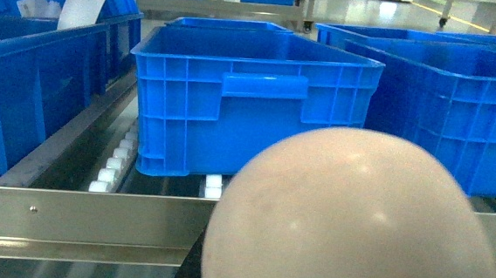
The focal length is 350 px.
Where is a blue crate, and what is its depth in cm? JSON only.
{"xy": [225, 93], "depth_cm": 42.4}
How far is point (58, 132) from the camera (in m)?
0.545
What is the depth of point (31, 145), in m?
0.490
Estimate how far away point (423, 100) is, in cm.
49.3
